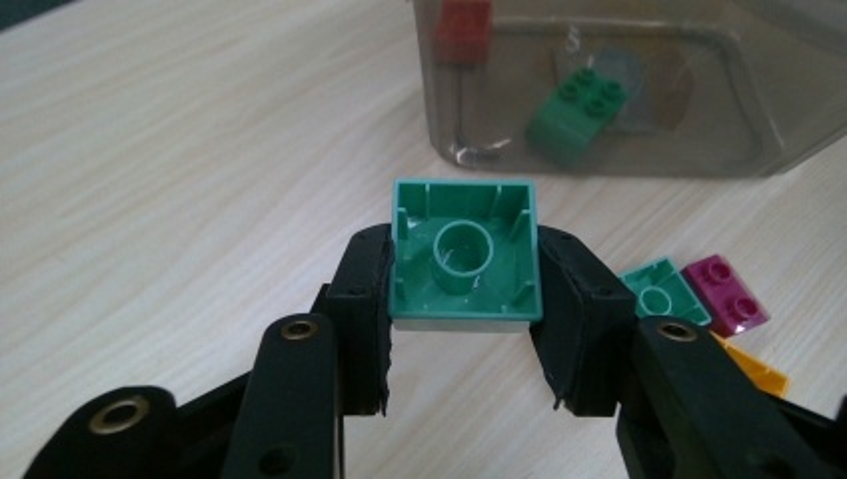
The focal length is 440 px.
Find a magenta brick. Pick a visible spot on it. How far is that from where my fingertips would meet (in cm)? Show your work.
Where the fingertips would meet: pixel (460, 268), depth: about 11.4 cm
Magenta brick: pixel (734, 306), depth: about 16.8 cm
Ahead = object depth - fingertip depth = 16.8 - 11.4 = 5.4 cm
Right of the fingertips: about 11.2 cm
Down from the fingertips: about 1.9 cm
Straight-line distance = sqrt(ahead^2 + right^2 + down^2) = sqrt(5.4^2 + 11.2^2 + 1.9^2) = 12.6 cm
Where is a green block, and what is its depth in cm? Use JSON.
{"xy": [466, 276], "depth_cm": 9.5}
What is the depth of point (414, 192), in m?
0.112
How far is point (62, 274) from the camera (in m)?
0.216
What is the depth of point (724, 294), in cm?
17.5
